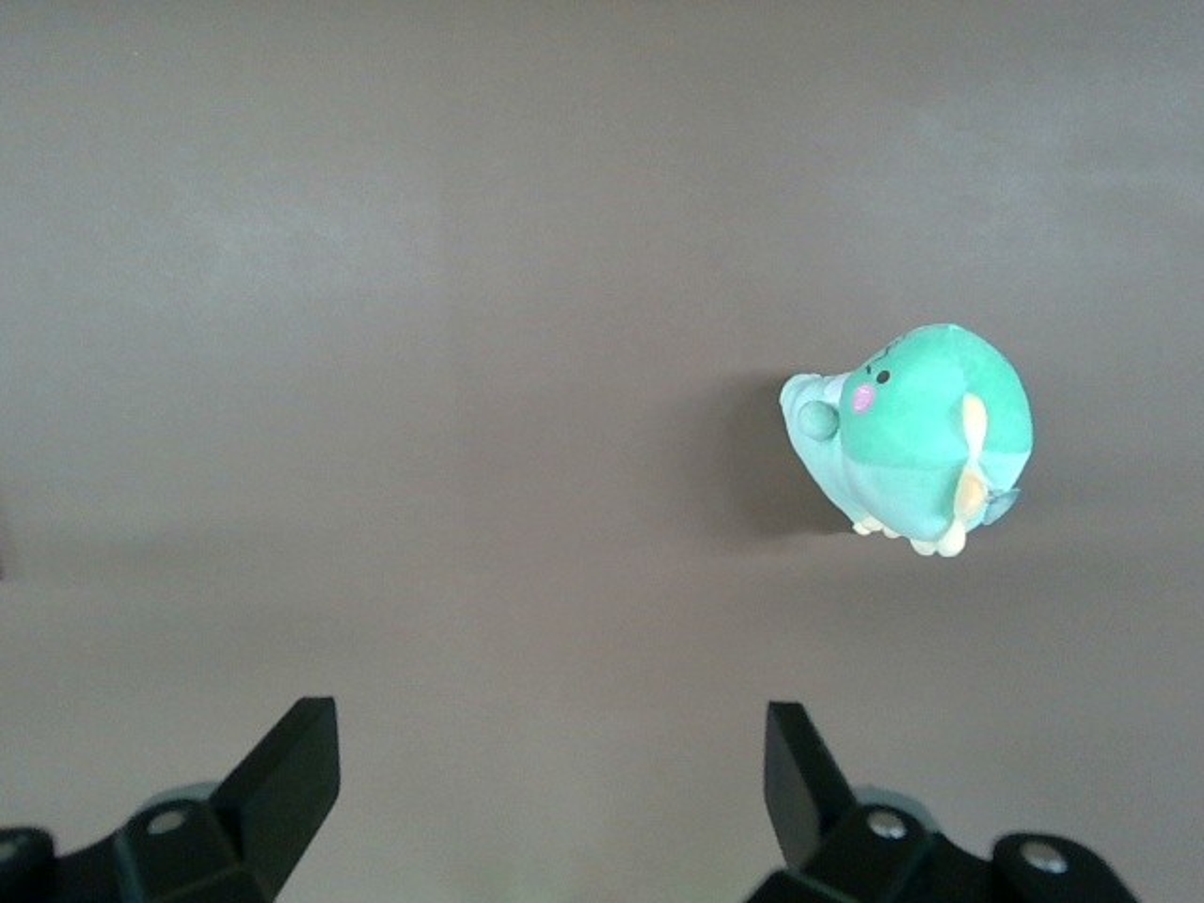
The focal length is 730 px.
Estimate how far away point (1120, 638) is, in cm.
60.0
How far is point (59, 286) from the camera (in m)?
0.560
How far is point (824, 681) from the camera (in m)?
0.609
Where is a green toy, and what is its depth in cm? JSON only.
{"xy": [913, 441], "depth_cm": 40.0}
